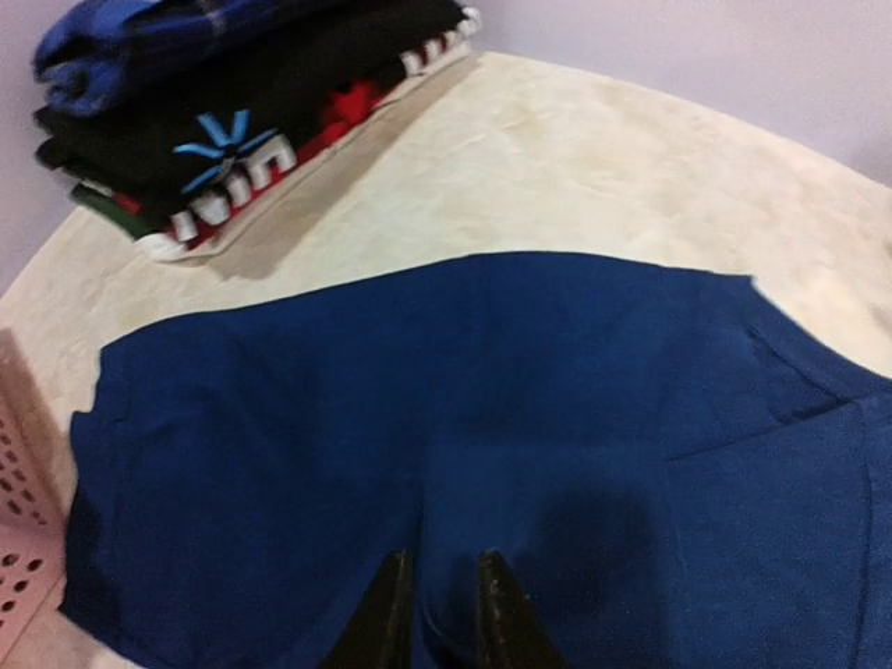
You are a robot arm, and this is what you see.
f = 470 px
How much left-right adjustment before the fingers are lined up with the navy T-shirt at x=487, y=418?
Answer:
1.6 cm right
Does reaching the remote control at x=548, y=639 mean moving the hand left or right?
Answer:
No remote control in this image
